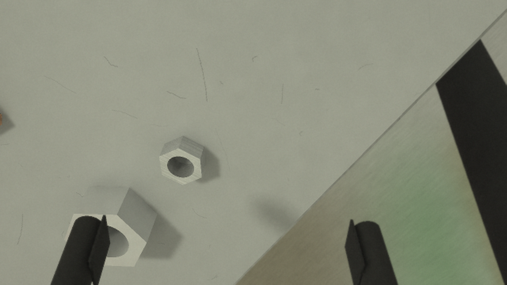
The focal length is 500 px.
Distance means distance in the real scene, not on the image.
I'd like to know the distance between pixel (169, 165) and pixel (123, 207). 2.9 centimetres
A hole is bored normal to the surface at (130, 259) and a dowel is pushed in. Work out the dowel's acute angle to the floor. 90°
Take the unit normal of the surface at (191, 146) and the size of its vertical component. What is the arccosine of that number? 90°
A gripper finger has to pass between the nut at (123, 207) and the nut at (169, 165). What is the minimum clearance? 2.4 centimetres
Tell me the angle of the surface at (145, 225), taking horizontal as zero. 90°
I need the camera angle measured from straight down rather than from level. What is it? 37°
